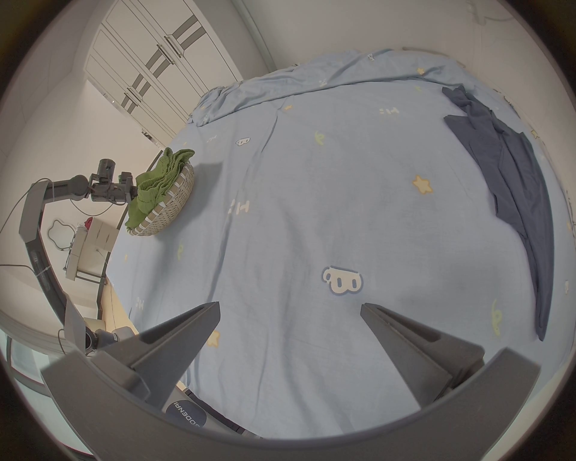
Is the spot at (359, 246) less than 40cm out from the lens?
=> yes
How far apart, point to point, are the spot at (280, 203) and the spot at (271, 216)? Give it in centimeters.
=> I'd say 2.8cm.
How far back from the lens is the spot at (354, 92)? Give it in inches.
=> That's 14.1in.
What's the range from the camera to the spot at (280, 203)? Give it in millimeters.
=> Roughly 270mm from the viewpoint.
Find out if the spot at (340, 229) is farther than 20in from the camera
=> no
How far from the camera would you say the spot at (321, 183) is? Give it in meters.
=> About 0.258m.
